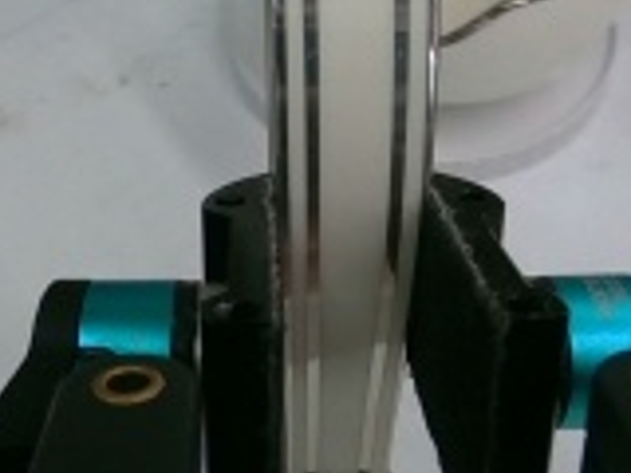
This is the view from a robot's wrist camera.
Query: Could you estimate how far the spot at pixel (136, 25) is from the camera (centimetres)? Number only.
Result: 39.1
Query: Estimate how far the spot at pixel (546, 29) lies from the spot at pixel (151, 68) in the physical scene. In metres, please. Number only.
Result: 0.173
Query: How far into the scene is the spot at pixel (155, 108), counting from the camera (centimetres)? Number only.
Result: 36.3
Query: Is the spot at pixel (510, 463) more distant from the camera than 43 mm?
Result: yes
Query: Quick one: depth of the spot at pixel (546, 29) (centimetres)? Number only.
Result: 28.8
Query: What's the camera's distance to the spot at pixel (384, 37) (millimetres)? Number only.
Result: 93
